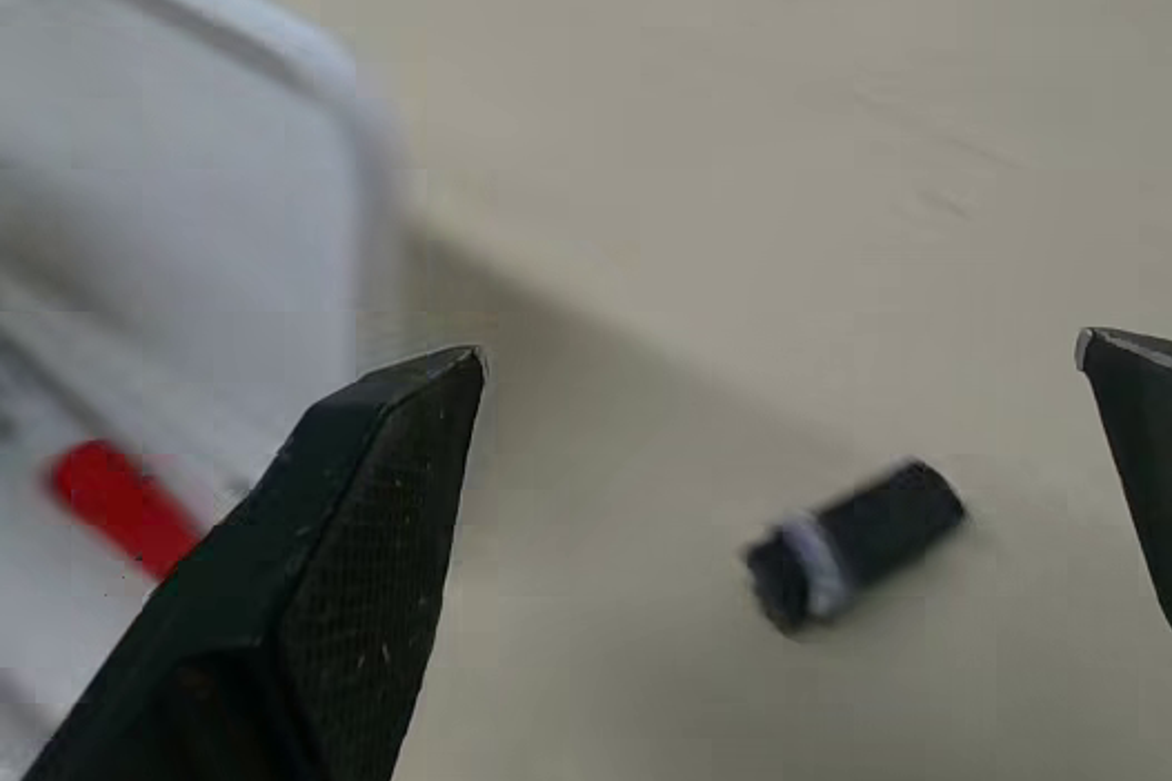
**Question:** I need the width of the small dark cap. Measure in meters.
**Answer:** Approximately 0.016m.

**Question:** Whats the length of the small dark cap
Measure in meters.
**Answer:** Approximately 0.041m.

